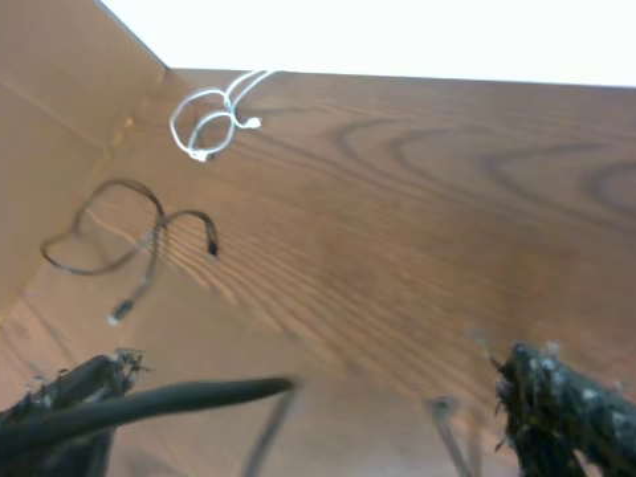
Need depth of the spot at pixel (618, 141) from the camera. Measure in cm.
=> About 38.8 centimetres from the camera.
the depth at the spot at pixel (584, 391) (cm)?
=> 7.2 centimetres.
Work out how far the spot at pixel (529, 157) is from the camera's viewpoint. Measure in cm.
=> It's roughly 42.1 centimetres from the lens.
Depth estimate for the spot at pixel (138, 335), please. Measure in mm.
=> Close to 577 millimetres.
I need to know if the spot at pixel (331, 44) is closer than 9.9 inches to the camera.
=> no
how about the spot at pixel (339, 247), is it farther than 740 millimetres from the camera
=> no
